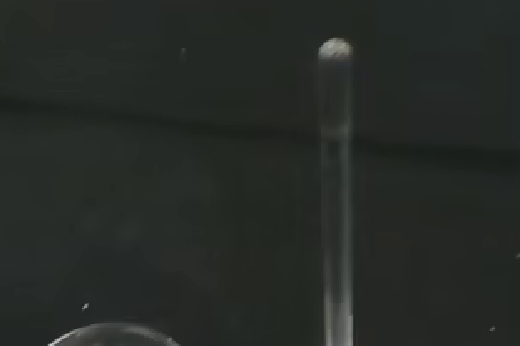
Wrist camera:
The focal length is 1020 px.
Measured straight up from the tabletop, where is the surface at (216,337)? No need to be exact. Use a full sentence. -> Measured up from the tabletop, the surface at (216,337) is at 0 centimetres.
